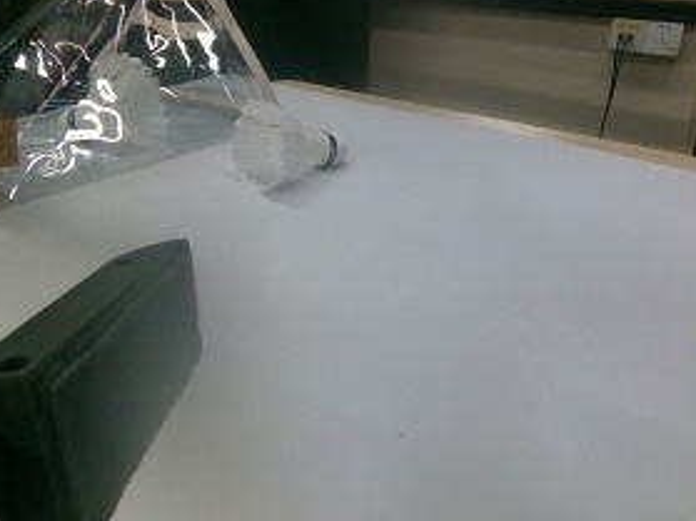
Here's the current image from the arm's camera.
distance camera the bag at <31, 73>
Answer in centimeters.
34.8cm.
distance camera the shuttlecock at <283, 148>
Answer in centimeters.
35.3cm.
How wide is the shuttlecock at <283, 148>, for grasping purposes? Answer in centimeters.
Close to 5.8cm.
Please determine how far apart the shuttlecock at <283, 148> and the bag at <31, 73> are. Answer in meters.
That's roughly 0.170m.
